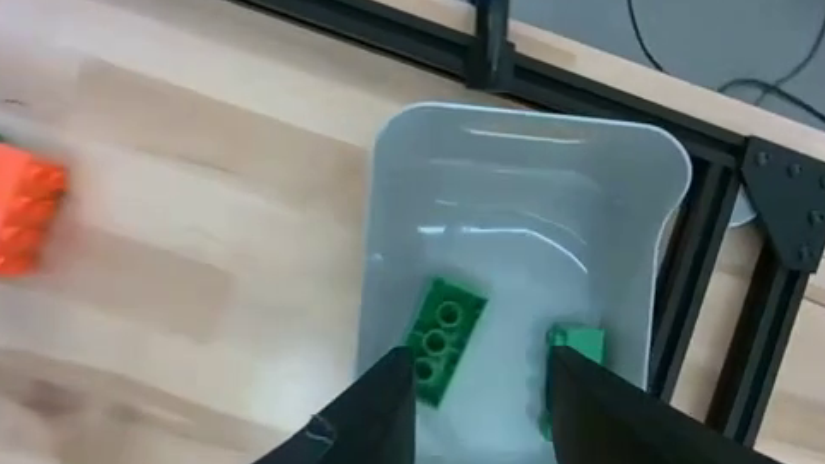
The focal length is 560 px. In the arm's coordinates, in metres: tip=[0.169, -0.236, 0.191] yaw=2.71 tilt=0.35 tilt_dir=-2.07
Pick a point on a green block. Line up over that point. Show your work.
Green block: at (452, 307)
Going straight down, the gripper lands at: (453, 313)
Error right in the image ≈ -0.001 m
Error up in the image ≈ 0.004 m
Image right, in the arm's axes = (cos(yaw), sin(yaw)) = (cos(2.71), sin(2.71)) = (-0.908, 0.418)
Image up, in the arm's axes = (-sin(yaw), cos(yaw)) = (-0.418, -0.908)
Move = error right * image right + error up * image up = -0.001 * (-0.908, 0.418) + 0.004 * (-0.418, -0.908) = (-0.001, -0.004) m
Goal = tip + move = (0.169, -0.236) + (-0.001, -0.004) = (0.168, -0.240) m
Length of the move = sqrt((-0.001)^2 + (-0.004)^2) = 0.004 m
Lined up already (within 0.02 m)? 0.004 < 0.02, so yes
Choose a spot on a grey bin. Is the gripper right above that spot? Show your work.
Grey bin: at (524, 201)
Going straight down, the gripper lands at: (453, 313)
Error right in the image ≈ 0.040 m
Error up in the image ≈ 0.061 m
Image right, in the arm's axes = (cos(yaw), sin(yaw)) = (cos(2.71), sin(2.71)) = (-0.908, 0.418)
Image up, in the arm's axes = (-sin(yaw), cos(yaw)) = (-0.418, -0.908)
Move = error right * image right + error up * image up = 0.040 * (-0.908, 0.418) + 0.061 * (-0.418, -0.908) = (-0.062, -0.039) m
Goal = tip + move = (0.169, -0.236) + (-0.062, -0.039) = (0.107, -0.275) m
Length of the move = sqrt((-0.062)^2 + (-0.039)^2) = 0.073 m
Lined up (within 0.02 m)? 0.073 >= 0.02, so no
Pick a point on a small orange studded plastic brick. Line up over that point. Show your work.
Small orange studded plastic brick: at (19, 182)
Going straight down, the gripper lands at: (453, 313)
Error right in the image ≈ -0.213 m
Error up in the image ≈ 0.065 m
Image right, in the arm's axes = (cos(yaw), sin(yaw)) = (cos(2.71), sin(2.71)) = (-0.908, 0.418)
Image up, in the arm's axes = (-sin(yaw), cos(yaw)) = (-0.418, -0.908)
Move = error right * image right + error up * image up = -0.213 * (-0.908, 0.418) + 0.065 * (-0.418, -0.908) = (0.166, -0.148) m
Goal = tip + move = (0.169, -0.236) + (0.166, -0.148) = (0.335, -0.384) m
Length of the move = sqrt(0.166^2 + (-0.148)^2) = 0.222 m
Lined up already (within 0.02 m)? 0.222 >= 0.02, so no
